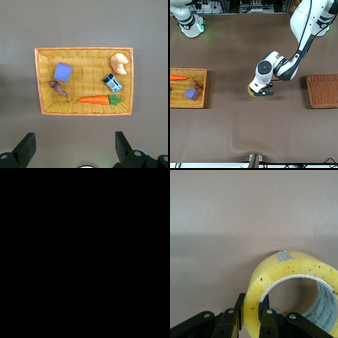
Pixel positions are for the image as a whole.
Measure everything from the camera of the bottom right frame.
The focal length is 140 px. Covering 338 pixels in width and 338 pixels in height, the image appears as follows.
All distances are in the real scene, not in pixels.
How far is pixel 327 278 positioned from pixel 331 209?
0.329ft

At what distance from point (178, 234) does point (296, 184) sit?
169 mm

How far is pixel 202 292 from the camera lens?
20.1cm

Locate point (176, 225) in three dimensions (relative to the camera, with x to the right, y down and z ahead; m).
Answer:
(-0.104, -0.038, 0.188)

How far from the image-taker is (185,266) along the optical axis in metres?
0.197

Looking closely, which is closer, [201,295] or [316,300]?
[316,300]

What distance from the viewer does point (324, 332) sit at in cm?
9.0

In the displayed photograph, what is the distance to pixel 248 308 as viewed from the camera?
0.131m

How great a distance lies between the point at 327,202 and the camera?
16.9 cm

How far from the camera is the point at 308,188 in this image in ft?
0.552

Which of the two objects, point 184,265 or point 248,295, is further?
point 184,265

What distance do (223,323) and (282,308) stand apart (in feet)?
0.392

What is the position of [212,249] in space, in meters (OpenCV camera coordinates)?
(-0.057, -0.005, 0.190)

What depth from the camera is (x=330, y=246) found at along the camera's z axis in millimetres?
178

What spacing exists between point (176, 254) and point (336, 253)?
222 mm

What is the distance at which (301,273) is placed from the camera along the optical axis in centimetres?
12.0
